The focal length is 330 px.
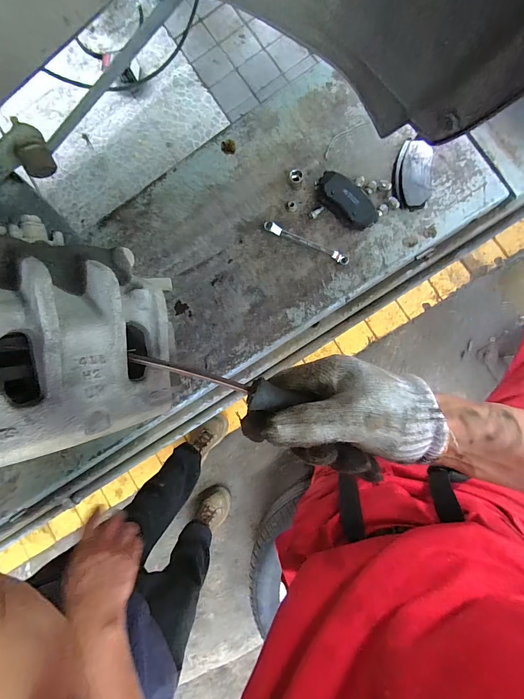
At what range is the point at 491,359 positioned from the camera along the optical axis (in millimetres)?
1335

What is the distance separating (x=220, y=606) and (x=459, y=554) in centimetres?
137.1

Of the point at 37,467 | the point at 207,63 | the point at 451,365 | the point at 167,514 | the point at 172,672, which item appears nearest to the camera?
the point at 172,672

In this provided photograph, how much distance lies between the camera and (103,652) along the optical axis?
1.391ft

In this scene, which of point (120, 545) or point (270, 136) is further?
point (270, 136)

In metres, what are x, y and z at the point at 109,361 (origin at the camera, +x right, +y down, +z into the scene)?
(-0.106, 0.008, 0.231)

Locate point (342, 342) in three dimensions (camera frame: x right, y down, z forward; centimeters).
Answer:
(33.9, -2.9, 139.1)

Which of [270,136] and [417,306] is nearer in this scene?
[270,136]

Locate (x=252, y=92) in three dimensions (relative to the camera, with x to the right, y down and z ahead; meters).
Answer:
(-0.046, -1.190, 1.536)

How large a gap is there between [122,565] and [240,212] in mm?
693

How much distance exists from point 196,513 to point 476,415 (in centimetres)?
135.3

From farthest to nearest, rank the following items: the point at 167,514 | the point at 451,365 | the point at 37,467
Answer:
1. the point at 451,365
2. the point at 167,514
3. the point at 37,467

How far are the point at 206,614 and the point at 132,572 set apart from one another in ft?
3.699

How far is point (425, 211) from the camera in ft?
2.260

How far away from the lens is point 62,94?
1569mm

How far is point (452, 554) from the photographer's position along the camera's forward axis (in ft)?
1.186

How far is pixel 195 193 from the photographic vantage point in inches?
29.46

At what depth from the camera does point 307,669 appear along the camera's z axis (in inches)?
10.06

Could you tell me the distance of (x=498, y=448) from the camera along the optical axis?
0.813 ft

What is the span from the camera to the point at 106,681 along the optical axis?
412 mm

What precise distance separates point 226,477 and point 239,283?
0.956m

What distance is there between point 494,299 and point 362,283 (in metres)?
0.971

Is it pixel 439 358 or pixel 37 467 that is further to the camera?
pixel 439 358
